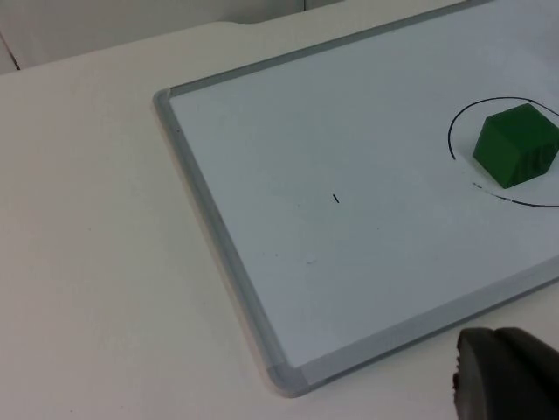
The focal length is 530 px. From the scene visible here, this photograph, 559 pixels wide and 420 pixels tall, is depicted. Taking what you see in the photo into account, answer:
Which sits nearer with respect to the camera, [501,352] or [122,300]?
[501,352]

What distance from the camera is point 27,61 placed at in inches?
26.29

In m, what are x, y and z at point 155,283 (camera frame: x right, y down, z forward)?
(-0.108, 0.053, 0.452)

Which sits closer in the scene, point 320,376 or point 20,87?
point 320,376

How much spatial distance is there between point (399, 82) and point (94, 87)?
35.4cm

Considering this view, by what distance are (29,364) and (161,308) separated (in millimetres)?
104

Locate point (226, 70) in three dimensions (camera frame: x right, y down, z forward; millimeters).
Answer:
(-68, -179, 646)

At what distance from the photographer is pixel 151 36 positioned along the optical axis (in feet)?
2.312

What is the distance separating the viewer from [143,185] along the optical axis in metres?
0.526

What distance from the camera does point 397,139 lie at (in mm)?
548

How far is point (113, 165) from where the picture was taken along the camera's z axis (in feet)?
1.792

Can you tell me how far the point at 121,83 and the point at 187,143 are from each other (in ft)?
0.465

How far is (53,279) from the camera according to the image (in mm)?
459

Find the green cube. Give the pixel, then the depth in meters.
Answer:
[515, 145], 0.469 meters

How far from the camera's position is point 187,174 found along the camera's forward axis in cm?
53.0

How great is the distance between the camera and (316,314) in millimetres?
424

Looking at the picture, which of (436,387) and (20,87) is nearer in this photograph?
(436,387)

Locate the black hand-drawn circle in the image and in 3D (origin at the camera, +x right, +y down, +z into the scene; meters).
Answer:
(456, 128), at (0.179, -0.094, 0.555)

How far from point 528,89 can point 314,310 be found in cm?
36.4
